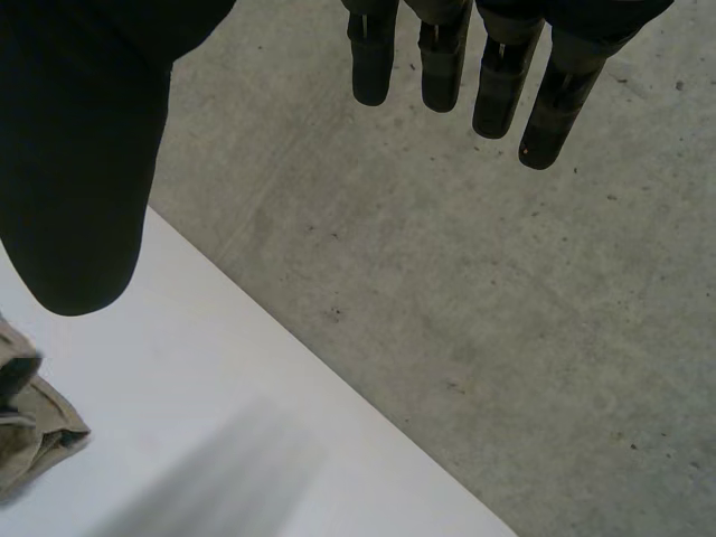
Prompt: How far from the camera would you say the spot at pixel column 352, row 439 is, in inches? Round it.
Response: 22 inches.

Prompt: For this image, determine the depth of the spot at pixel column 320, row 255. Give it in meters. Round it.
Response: 0.68 meters.

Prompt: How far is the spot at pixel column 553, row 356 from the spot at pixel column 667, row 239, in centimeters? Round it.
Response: 21 centimeters.

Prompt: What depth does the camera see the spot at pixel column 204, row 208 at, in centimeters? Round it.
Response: 72 centimeters.

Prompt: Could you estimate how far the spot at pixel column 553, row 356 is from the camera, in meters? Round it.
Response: 0.61 meters.

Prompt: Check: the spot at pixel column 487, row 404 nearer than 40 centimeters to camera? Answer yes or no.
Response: No.

